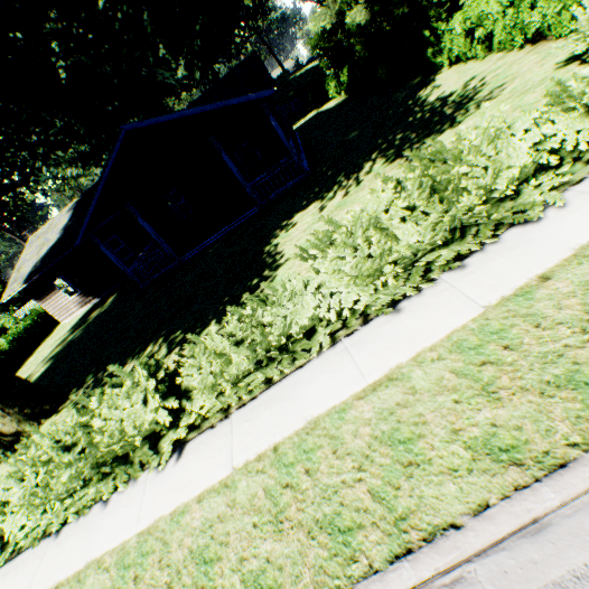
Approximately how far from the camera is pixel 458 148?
5847 millimetres

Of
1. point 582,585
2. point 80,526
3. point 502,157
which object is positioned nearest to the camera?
point 582,585

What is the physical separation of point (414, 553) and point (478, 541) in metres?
0.53

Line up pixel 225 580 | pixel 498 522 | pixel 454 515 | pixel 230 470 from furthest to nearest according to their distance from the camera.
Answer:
pixel 230 470
pixel 225 580
pixel 454 515
pixel 498 522

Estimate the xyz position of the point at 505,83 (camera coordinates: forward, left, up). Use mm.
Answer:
(10465, -6036, 6032)

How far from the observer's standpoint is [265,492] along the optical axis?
434cm

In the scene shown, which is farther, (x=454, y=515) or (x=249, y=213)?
(x=249, y=213)

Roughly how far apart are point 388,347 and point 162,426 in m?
4.00

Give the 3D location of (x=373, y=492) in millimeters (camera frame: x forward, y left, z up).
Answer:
(3590, -793, -2003)

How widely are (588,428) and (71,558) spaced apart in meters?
7.14

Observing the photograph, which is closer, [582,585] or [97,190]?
[582,585]

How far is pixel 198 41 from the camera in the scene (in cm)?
2534

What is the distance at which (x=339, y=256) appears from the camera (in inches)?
227

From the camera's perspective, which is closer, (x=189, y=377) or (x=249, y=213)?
(x=189, y=377)

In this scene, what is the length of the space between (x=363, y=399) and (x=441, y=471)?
1348 millimetres

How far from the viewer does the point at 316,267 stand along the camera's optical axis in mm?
6171

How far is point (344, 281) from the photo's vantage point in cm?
581

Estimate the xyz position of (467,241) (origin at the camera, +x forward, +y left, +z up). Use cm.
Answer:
(534, -255, 78)

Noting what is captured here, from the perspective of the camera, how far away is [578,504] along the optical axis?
2747mm

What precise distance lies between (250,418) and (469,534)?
11.3ft

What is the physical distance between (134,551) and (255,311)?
387 centimetres

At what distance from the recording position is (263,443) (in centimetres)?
499

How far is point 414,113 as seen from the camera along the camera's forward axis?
1360cm
